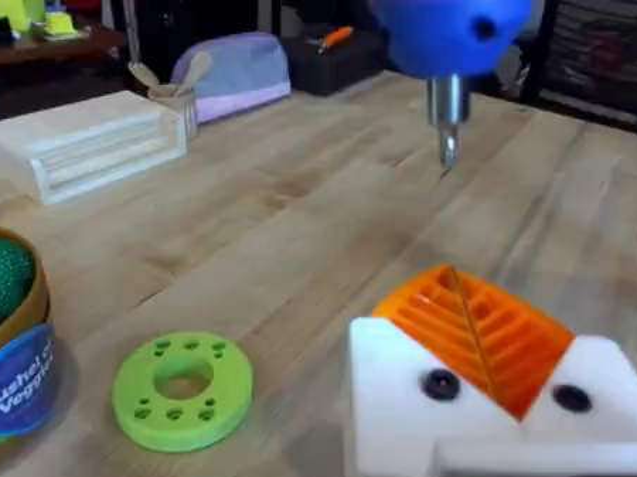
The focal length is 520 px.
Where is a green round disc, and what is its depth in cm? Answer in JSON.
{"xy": [174, 425], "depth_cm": 30.6}
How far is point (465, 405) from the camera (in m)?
0.114
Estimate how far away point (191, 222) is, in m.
0.521
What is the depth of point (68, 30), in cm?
141.5
